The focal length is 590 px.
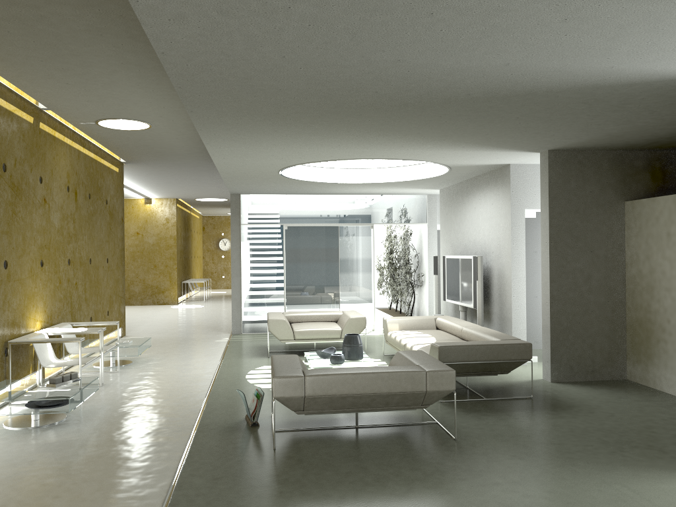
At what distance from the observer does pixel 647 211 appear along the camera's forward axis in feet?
21.3

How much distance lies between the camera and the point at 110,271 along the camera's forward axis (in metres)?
10.2

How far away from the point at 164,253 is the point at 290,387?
14.4 metres

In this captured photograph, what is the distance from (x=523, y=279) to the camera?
7851 mm

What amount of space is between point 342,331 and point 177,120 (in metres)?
3.79

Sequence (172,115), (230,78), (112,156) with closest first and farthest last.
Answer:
1. (230,78)
2. (172,115)
3. (112,156)

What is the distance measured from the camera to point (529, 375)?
284 inches

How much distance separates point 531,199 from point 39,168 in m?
6.22

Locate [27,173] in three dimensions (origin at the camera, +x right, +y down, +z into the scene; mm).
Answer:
(-3510, -899, 6616)

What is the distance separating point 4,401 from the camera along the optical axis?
501 centimetres

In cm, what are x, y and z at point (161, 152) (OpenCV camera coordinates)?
(-303, -174, 1004)

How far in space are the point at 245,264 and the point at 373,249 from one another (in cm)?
252

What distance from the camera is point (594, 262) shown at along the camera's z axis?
687 centimetres

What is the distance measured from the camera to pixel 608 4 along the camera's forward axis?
110 inches

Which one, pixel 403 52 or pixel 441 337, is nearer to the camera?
pixel 403 52

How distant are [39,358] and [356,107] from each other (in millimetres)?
4292

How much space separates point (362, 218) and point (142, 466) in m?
7.93

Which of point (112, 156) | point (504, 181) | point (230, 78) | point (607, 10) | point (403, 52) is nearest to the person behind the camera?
point (607, 10)

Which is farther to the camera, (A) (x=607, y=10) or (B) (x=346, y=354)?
(B) (x=346, y=354)

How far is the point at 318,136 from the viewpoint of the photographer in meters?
5.85

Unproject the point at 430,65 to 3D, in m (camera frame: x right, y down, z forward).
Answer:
(0.58, -1.18, 3.67)

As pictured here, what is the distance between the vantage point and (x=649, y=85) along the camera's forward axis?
165 inches
